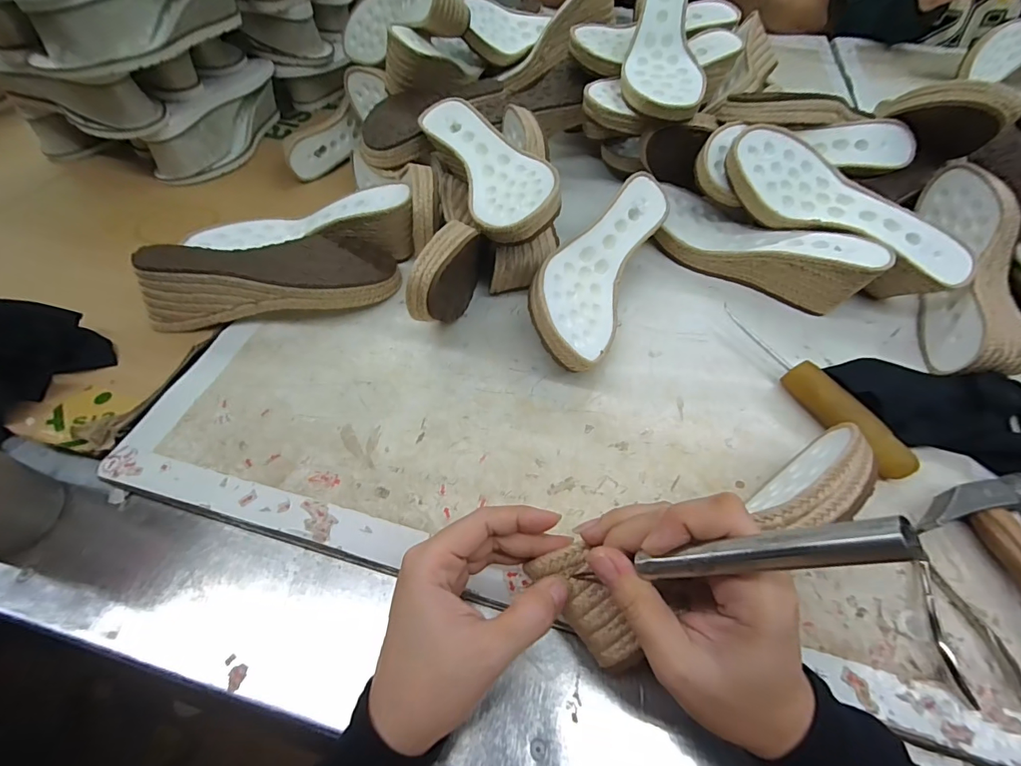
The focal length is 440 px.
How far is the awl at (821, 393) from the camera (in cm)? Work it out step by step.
Edge pixels: (724, 307), (912, 475)
Actual size ≈ 20.5 cm
Apparent size = √((912 − 724)² + (475 − 307)²) = 252 px
Depth = focal length × actual size / apparent size = 440 × 20.5 / 252 = 35.8 cm
